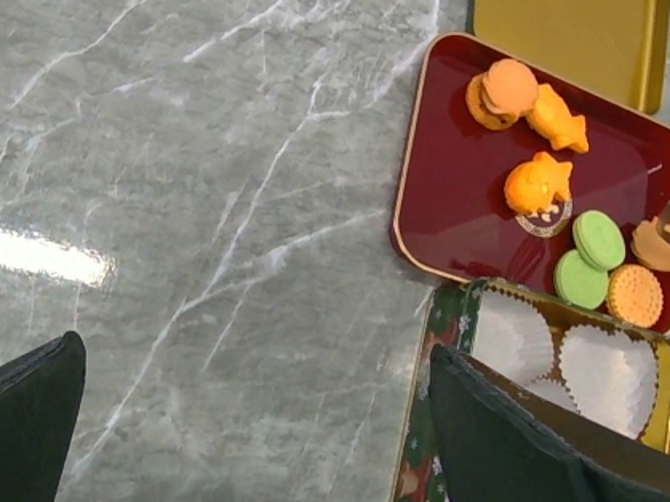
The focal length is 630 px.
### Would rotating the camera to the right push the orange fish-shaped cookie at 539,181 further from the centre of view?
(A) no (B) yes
A

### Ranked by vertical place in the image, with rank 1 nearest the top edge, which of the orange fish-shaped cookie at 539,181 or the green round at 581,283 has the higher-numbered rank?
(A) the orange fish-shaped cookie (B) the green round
B

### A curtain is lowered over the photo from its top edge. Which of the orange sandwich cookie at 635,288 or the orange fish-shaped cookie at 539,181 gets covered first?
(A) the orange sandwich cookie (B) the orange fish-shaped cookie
B

